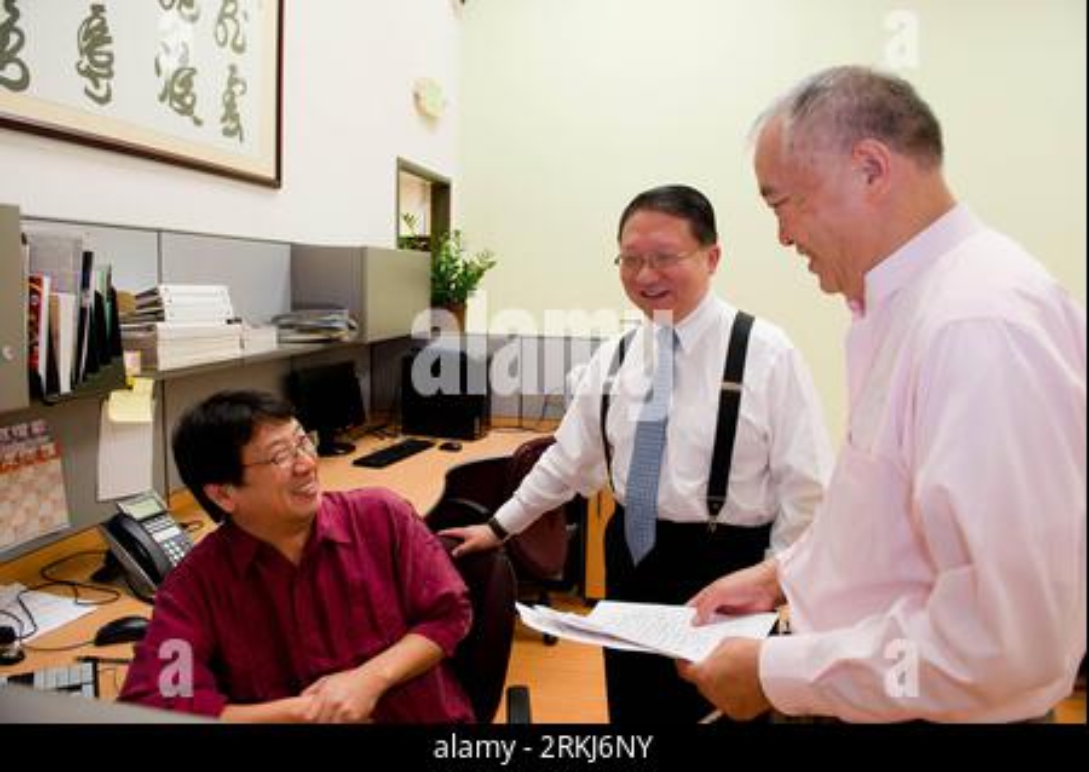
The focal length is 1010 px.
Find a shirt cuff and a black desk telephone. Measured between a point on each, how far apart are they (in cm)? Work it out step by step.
Shirt cuff: pixel (787, 676), depth ≈ 113.9 cm
Black desk telephone: pixel (146, 543), depth ≈ 201.4 cm
Difference across the image ≈ 106.8 cm
Depth difference = 201.4 - 113.9 = 87.5 cm
Straight-line distance = sqrt(difference across the image^2 + depth difference^2) = sqrt(106.8^2 + 87.5^2) = 138.1 cm
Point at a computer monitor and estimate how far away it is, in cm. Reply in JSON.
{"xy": [327, 402], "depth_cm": 320.0}
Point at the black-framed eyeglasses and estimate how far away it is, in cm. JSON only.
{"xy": [652, 262], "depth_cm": 188.0}
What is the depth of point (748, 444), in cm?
183.8
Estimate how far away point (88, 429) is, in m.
2.206
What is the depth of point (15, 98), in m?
1.949
